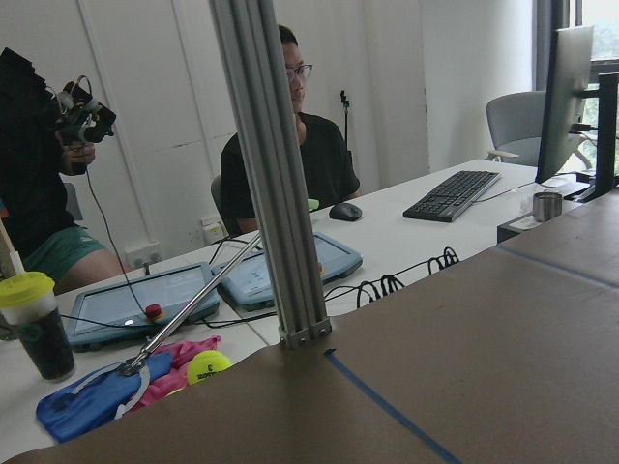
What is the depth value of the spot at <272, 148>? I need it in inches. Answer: 19.7 in
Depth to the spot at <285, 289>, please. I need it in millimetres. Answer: 555 mm
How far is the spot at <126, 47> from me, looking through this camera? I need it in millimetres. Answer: 2112 mm
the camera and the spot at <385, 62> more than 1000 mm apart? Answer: yes
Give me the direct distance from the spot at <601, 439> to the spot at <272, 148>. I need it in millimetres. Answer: 429 mm
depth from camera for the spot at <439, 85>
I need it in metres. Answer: 2.269 m
